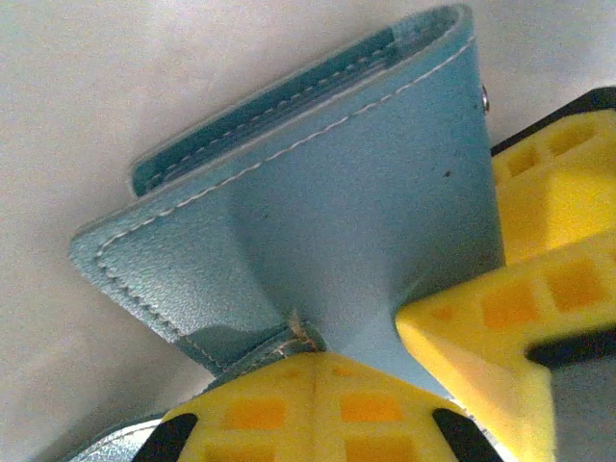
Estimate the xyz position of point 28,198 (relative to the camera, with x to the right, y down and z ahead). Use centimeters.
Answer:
(-4.5, -0.5, 6.0)

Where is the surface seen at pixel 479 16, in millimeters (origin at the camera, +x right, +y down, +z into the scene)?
(43, -54, 94)

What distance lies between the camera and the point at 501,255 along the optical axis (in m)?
0.09

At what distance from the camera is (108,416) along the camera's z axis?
0.09 m

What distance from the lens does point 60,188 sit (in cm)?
6.2

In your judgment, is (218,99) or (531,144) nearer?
(218,99)

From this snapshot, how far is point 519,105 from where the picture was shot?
4.60 inches

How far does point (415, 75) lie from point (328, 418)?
0.06 meters

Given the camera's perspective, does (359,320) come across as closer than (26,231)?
No

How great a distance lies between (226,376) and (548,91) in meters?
0.13

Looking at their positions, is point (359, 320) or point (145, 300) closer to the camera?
point (145, 300)

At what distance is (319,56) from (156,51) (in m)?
0.03

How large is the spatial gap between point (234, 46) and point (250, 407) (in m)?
0.07

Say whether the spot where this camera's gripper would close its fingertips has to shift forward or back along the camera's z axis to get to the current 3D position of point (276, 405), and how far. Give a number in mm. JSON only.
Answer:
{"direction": "back", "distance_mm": 25}

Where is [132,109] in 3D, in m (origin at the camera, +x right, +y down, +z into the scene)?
(-0.030, -0.020, 0.063)

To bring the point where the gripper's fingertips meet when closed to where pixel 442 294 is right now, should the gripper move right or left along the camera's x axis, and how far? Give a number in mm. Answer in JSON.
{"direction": "right", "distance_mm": 29}

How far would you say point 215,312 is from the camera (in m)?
0.07

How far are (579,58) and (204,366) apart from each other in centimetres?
14.7

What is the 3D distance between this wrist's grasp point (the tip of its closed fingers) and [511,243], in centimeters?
6.3

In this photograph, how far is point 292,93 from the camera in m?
0.07

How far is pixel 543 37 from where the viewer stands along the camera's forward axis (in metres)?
0.11

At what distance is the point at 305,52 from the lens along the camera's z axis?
0.07 metres

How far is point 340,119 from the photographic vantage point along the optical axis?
0.06 meters

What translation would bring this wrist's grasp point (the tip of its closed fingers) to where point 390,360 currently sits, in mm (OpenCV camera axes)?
(19, -3, 0)
